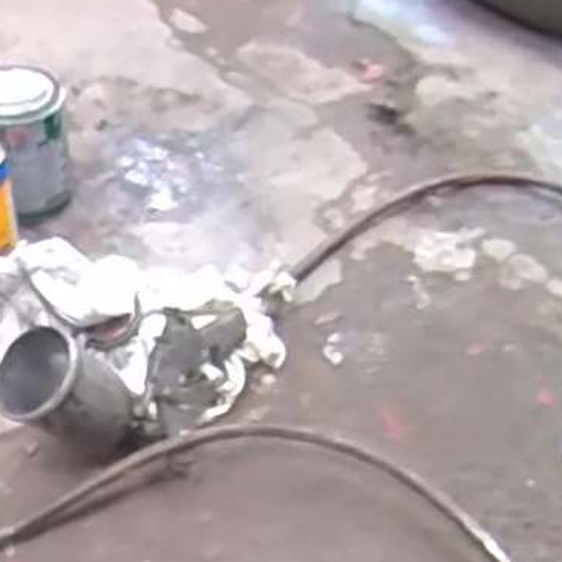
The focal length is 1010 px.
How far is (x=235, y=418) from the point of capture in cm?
88.9

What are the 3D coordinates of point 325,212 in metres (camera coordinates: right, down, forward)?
(0.046, -0.072, 1.092)

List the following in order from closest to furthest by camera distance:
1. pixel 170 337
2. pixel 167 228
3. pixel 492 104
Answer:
pixel 170 337, pixel 167 228, pixel 492 104

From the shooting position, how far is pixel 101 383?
80.5 cm

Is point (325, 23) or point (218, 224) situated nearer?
point (218, 224)

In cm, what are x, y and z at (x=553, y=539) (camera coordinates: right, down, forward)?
(23.1, 22.0, 84.8)

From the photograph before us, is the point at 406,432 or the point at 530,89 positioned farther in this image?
the point at 530,89

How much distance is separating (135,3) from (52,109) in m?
0.500

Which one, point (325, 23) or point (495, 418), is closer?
point (495, 418)

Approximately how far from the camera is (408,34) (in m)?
1.368

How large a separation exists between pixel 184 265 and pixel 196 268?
1.6 cm

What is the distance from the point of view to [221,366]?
90.1cm

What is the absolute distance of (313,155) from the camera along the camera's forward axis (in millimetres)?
1169

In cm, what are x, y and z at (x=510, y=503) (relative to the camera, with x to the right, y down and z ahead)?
(20.1, 19.4, 87.5)

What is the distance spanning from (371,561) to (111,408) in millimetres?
248

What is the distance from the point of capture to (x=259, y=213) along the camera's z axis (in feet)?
3.637

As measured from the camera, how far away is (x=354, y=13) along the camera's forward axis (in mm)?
1463

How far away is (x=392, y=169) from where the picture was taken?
1.170 metres

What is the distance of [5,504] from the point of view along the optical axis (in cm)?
81.9

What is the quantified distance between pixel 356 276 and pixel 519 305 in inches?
6.52

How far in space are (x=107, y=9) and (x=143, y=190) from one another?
44.0 centimetres

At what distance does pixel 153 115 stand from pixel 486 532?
0.651 metres

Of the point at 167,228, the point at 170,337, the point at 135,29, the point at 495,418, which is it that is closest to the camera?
the point at 170,337
